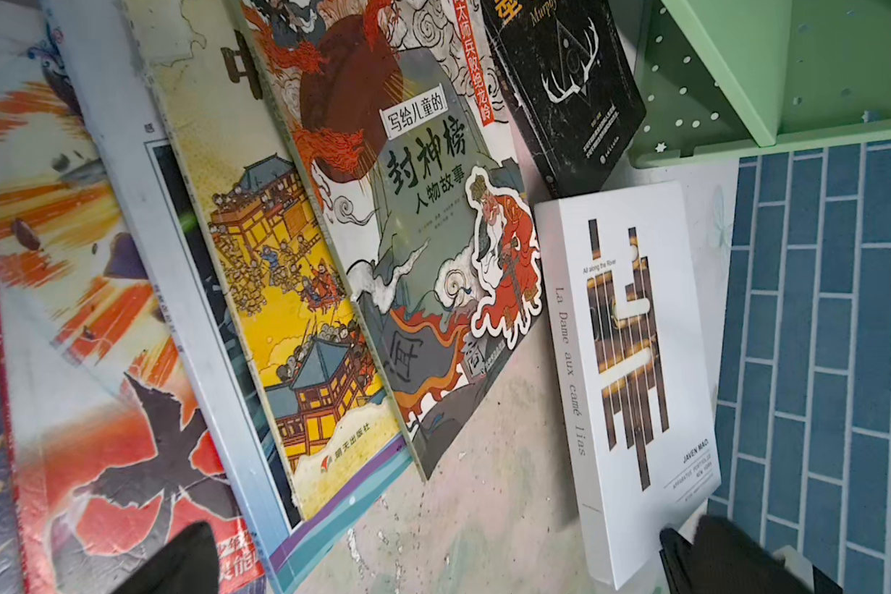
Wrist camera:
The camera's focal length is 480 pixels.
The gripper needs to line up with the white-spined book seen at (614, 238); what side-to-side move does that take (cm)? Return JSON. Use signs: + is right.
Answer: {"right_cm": 13.0}
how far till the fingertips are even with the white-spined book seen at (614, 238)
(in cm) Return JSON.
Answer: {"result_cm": 28.4}
